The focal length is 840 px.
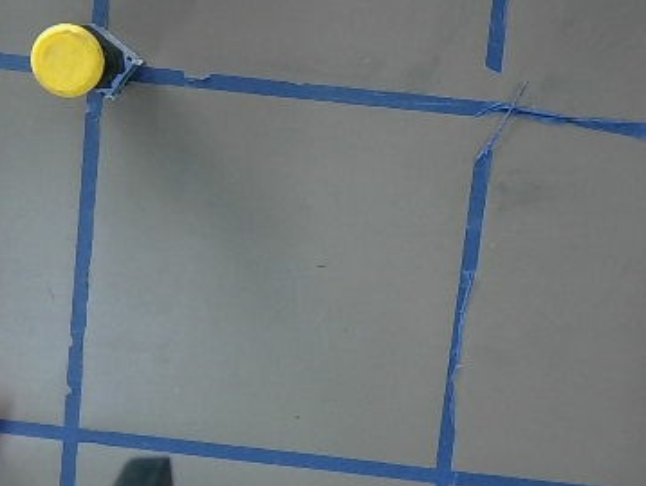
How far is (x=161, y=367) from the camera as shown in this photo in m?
0.551

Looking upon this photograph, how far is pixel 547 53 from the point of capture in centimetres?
49.2

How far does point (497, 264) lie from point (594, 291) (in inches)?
2.47

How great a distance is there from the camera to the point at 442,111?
0.504 meters

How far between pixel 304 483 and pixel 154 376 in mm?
119

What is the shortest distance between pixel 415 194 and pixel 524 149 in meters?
0.072

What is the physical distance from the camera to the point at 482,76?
49.8cm

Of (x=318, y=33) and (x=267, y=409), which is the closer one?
(x=318, y=33)

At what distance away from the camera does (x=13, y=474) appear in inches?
22.60

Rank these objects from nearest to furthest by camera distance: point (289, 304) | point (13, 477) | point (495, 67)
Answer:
point (495, 67), point (289, 304), point (13, 477)

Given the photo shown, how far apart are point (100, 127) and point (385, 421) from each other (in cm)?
25.9

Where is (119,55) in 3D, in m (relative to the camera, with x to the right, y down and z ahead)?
(-0.114, -0.106, 0.471)

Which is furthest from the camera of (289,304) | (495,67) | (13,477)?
(13,477)

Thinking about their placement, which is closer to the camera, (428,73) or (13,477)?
(428,73)

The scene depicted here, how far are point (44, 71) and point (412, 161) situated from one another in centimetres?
21.7

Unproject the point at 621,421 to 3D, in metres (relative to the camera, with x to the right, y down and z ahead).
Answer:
(0.189, 0.113, 0.534)

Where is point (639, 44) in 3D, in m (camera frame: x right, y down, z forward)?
(0.190, -0.119, 0.487)

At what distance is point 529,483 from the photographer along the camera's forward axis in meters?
0.547

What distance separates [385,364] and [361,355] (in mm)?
16

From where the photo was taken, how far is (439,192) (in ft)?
1.687

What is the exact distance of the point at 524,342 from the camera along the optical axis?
52.9 cm

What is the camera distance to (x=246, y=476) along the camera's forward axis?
1.840 ft
